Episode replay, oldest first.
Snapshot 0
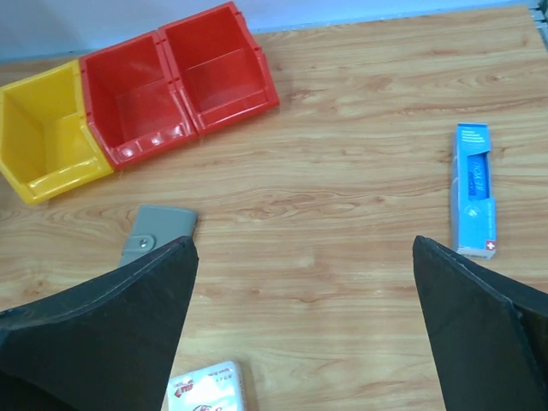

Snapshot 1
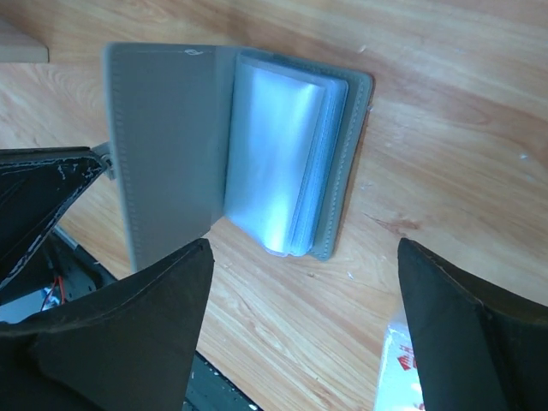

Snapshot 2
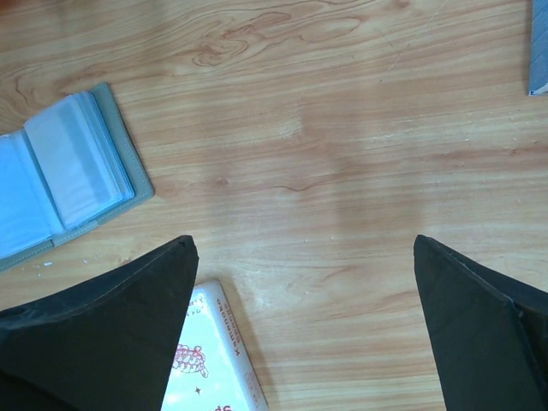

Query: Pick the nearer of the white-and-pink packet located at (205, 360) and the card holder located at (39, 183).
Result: white-and-pink packet
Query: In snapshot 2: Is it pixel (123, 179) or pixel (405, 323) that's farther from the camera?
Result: pixel (123, 179)
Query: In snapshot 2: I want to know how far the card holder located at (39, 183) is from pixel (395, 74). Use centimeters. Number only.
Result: 29.3
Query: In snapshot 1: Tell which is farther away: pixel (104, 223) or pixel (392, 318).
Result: pixel (104, 223)
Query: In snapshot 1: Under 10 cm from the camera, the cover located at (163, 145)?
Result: No.
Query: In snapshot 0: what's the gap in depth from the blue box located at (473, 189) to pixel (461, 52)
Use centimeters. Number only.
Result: 13.4
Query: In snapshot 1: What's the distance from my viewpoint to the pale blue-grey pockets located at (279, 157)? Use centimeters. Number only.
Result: 18.8
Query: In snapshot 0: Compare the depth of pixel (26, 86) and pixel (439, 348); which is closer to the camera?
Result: pixel (439, 348)
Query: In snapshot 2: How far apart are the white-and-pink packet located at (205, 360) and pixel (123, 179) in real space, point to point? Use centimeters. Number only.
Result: 15.1
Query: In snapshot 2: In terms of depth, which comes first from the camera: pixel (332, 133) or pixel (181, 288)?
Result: pixel (181, 288)
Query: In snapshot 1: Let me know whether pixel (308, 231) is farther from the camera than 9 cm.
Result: Yes.
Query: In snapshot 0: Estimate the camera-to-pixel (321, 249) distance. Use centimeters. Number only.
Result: 42.5
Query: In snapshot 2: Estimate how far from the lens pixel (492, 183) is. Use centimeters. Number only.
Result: 23.4
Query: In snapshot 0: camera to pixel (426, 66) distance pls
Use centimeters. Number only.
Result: 52.4
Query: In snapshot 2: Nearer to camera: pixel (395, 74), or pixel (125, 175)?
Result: pixel (395, 74)
